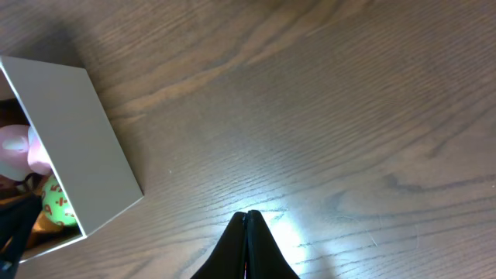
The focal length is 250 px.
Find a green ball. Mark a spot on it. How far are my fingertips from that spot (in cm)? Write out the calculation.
Where the fingertips would meet: at (245, 230), depth ≈ 9.5 cm
Green ball: at (57, 209), depth ≈ 26.8 cm
Forward = object depth - fingertip depth = 26.8 - 9.5 = 17.3 cm
Right of the fingertips ≈ -20.2 cm
Down from the fingertips ≈ 4.2 cm
Total distance = √(forward² + right² + down²) = √(17.3² + (-20.2)² + 4.2²) = 26.9 cm
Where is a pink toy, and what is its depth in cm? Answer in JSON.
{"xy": [25, 160], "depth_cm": 28.4}
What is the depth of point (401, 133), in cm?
27.7
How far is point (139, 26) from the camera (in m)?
0.30
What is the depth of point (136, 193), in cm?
32.5
